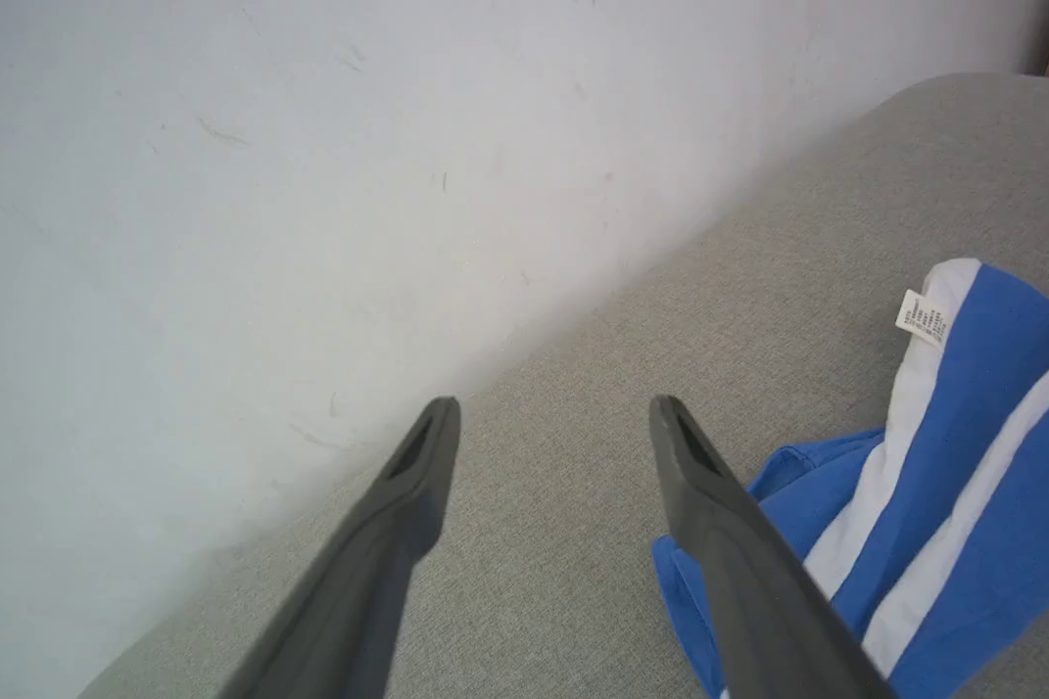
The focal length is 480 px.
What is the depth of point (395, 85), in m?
0.34
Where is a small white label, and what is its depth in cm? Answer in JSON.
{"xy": [922, 316], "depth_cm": 23.6}
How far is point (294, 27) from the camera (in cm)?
29.2
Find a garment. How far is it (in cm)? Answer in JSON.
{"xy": [948, 512], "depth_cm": 20.1}
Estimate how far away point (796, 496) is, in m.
0.23
